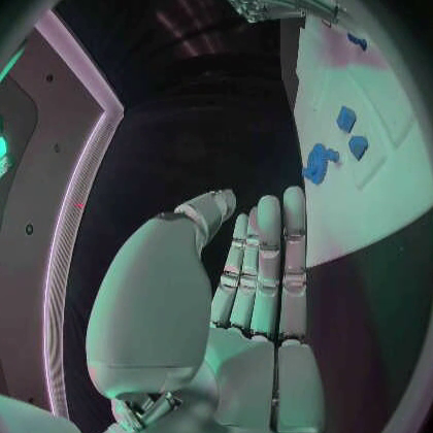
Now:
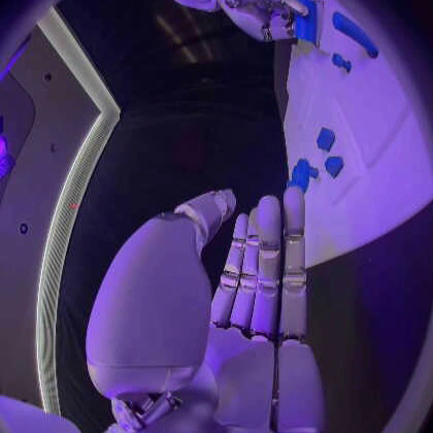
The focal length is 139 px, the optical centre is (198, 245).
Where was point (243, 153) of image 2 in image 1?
[251, 144]
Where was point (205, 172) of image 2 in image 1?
[212, 165]
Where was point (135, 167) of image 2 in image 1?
[140, 163]
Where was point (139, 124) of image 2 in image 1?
[143, 120]
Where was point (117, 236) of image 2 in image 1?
[122, 234]
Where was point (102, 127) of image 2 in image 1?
[106, 125]
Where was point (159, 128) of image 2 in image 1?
[163, 123]
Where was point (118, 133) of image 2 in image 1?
[121, 131]
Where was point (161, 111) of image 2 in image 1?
[164, 107]
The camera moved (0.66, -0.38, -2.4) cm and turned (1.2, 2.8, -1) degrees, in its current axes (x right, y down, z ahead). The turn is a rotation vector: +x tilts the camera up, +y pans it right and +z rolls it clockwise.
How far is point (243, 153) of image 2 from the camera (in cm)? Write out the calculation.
In image 1: (251, 144)
Lens distortion: too large to triangulate
Depth ≈ 78.8 cm
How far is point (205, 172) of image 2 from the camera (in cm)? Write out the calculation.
In image 1: (212, 165)
Lens distortion: too large to triangulate
Depth ≈ 83.7 cm
